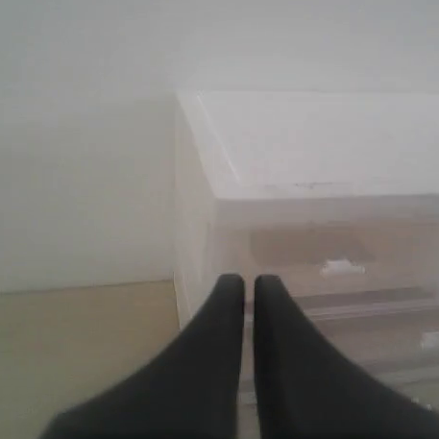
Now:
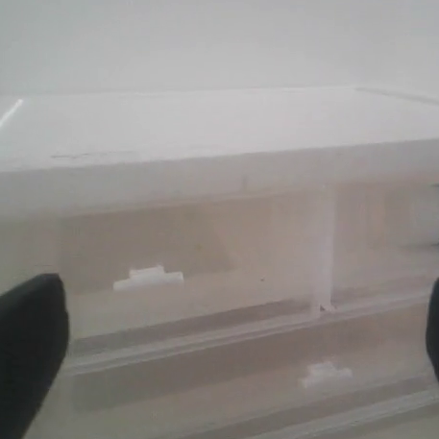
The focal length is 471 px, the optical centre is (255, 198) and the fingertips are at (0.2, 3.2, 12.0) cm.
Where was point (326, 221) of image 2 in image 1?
out of view
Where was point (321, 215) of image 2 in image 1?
out of view
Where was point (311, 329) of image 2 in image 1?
[432, 309]
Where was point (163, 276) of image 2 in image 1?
[351, 267]
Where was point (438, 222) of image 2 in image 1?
out of view
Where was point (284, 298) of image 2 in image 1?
[412, 286]
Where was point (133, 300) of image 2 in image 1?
[328, 281]
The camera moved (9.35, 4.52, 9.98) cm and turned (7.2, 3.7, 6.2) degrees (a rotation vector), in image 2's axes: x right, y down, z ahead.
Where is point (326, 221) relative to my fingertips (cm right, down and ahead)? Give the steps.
Same point in image 1: out of view, so can't triangulate
Depth by eye ≈ 24.7 cm
Right of the camera = (x - centre x) × depth / focal length = (326 - 255) × 24.7 / 471 = 3.7 cm
Down from the camera = (y - centre y) × depth / focal length = (221 - 198) × 24.7 / 471 = 1.2 cm
Offset = (right, down, depth) - fingertips = (3.7, 1.2, 24.7) - (0.2, 3.2, 12.0) = (3.5, -2.0, 12.7) cm
Between the fingers? no
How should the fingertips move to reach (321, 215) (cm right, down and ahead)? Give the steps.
Same point in image 1: out of view, so can't triangulate
Depth by eye ≈ 24.5 cm
Right of the camera = (x - centre x) × depth / focal length = (321 - 255) × 24.5 / 471 = 3.4 cm
Down from the camera = (y - centre y) × depth / focal length = (215 - 198) × 24.5 / 471 = 0.9 cm
Offset = (right, down, depth) - fingertips = (3.4, 0.9, 24.5) - (0.2, 3.2, 12.0) = (3.2, -2.3, 12.5) cm
Between the fingers? no
